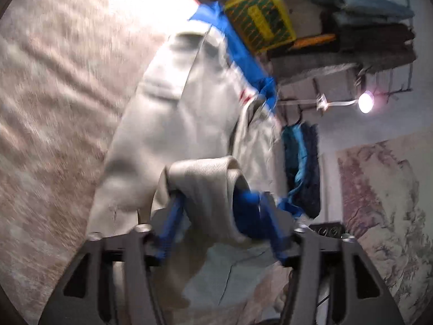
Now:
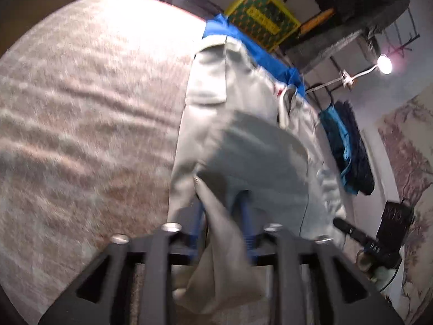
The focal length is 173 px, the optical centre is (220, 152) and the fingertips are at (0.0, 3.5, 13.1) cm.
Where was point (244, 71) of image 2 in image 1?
[215, 68]
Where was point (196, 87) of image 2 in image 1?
[154, 74]
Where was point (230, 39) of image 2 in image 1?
[213, 31]
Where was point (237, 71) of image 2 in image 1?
[207, 67]
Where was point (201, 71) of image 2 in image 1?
[167, 57]
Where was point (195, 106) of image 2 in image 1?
[146, 96]
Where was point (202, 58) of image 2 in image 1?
[174, 43]
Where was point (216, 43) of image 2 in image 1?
[196, 31]
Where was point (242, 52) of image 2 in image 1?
[220, 48]
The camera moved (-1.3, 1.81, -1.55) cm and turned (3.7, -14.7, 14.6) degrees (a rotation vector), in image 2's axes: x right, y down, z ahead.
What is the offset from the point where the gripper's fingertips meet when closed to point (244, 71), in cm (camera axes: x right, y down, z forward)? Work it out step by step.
Same point in image 1: (215, 68)
Lens distortion: small
With the camera's turn undone = (215, 68) rotated by (-3.7, 14.7, -14.6) degrees = (240, 79)
Parallax in y = 79 - 71 = 8 px, too small to triangulate
Estimated depth ~ 23.4 cm
Right of the camera ~ 3.5 cm
Down from the camera ~ -12.0 cm
Offset = (right, down, depth) - fingertips = (3.5, -12.0, 23.4) - (0.0, 3.5, 13.1) = (3.5, -15.5, 10.3) cm
Would closing now pinch that exact spot? no
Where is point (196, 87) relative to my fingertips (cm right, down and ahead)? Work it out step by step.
Same point in image 1: (154, 74)
Lens distortion: too large to triangulate
Estimated depth ~ 18.5 cm
Right of the camera ~ -2.8 cm
Down from the camera ~ -7.4 cm
Offset = (right, down, depth) - fingertips = (-2.8, -7.4, 18.5) - (0.0, 3.5, 13.1) = (-2.8, -10.9, 5.4) cm
Would closing now pinch that exact spot? no
